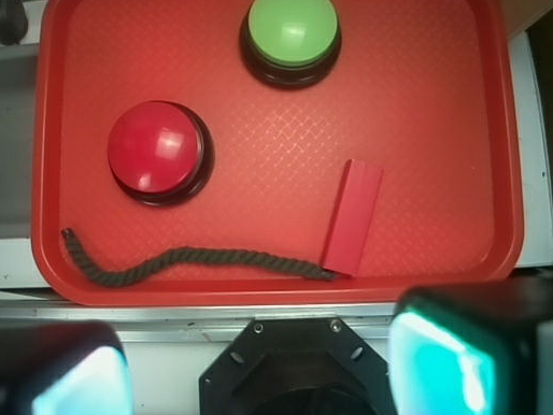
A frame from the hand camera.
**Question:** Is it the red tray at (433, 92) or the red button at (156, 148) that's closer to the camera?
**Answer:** red button

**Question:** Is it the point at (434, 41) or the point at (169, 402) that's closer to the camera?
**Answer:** point at (169, 402)

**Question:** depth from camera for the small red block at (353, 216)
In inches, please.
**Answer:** 11.6

